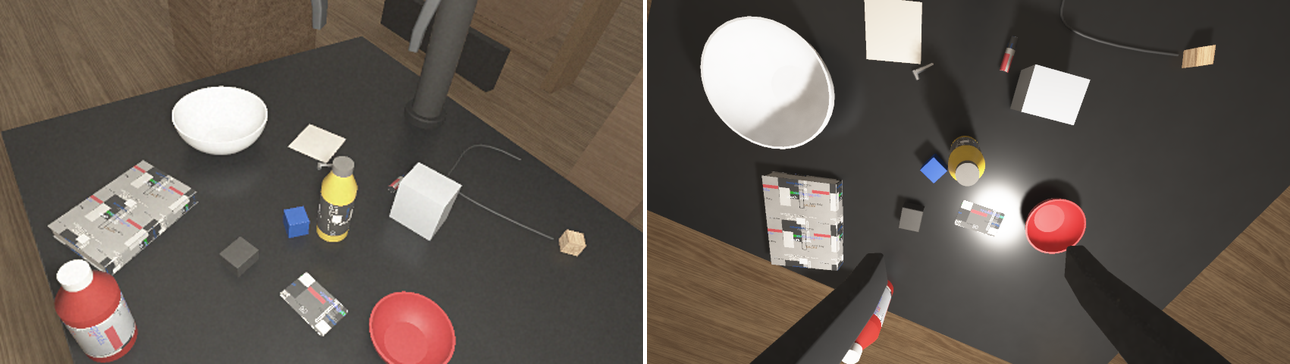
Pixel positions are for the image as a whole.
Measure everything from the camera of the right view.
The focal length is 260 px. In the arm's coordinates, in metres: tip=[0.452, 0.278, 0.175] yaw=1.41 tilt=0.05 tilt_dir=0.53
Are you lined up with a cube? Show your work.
Cube: pixel (935, 168)
Going straight down, the gripper lands at: (966, 171)
Gap right in the picture ~ -0.051 m
Gap up in the picture ~ -0.023 m
Picture right, in the arm's axes = (cos(yaw), sin(yaw)) = (cos(1.41), sin(1.41)) = (0.160, 0.987)
Picture up, in the arm's axes = (-sin(yaw), cos(yaw)) = (-0.987, 0.160)
Move = gap right * picture right + gap up * picture up = -0.051 * (0.160, 0.987) + (-0.023) * (-0.987, 0.160) = (0.015, -0.054) m
New position = tip + move = (0.452, 0.278) + (0.015, -0.054) = (0.467, 0.224) m
Length of the move = sqrt(0.015**2 + (-0.054)**2) = 0.056 m
Lined up (within 0.02 m)? 0.056 >= 0.02, so no
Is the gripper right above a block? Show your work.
Block: pixel (1050, 94)
Going straight down, the gripper lands at: (966, 171)
Gap right in the picture ~ 0.120 m
Gap up in the picture ~ 0.085 m
Picture right, in the arm's axes = (cos(yaw), sin(yaw)) = (cos(1.41), sin(1.41)) = (0.160, 0.987)
Picture up, in the arm's axes = (-sin(yaw), cos(yaw)) = (-0.987, 0.160)
Move = gap right * picture right + gap up * picture up = 0.120 * (0.160, 0.987) + 0.085 * (-0.987, 0.160) = (-0.065, 0.132) m
New position = tip + move = (0.452, 0.278) + (-0.065, 0.132) = (0.387, 0.410) m
Length of the move = sqrt((-0.065)**2 + 0.132**2) = 0.147 m
Lined up (within 0.02 m)? 0.147 >= 0.02, so no
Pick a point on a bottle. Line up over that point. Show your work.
Bottle: pixel (966, 160)
Going straight down, the gripper lands at: (966, 171)
Gap right in the picture ~ 0.001 m
Gap up in the picture ~ 0.011 m
Picture right, in the arm's axes = (cos(yaw), sin(yaw)) = (cos(1.41), sin(1.41)) = (0.160, 0.987)
Picture up, in the arm's axes = (-sin(yaw), cos(yaw)) = (-0.987, 0.160)
Move = gap right * picture right + gap up * picture up = 0.001 * (0.160, 0.987) + 0.011 * (-0.987, 0.160) = (-0.011, 0.003) m
New position = tip + move = (0.452, 0.278) + (-0.011, 0.003) = (0.441, 0.281) m
Length of the move = sqrt((-0.011)**2 + 0.003**2) = 0.011 m
Lined up before the move (within 0.02 m)? 0.011 < 0.02, so yes
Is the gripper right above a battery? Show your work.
Battery: pixel (1009, 53)
Going straight down, the gripper lands at: (966, 171)
Gap right in the picture ~ 0.077 m
Gap up in the picture ~ 0.145 m
Picture right, in the arm's axes = (cos(yaw), sin(yaw)) = (cos(1.41), sin(1.41)) = (0.160, 0.987)
Picture up, in the arm's axes = (-sin(yaw), cos(yaw)) = (-0.987, 0.160)
Move = gap right * picture right + gap up * picture up = 0.077 * (0.160, 0.987) + 0.145 * (-0.987, 0.160) = (-0.131, 0.099) m
New position = tip + move = (0.452, 0.278) + (-0.131, 0.099) = (0.321, 0.377) m
Length of the move = sqrt((-0.131)**2 + 0.099**2) = 0.164 m
Lined up (within 0.02 m)? 0.164 >= 0.02, so no
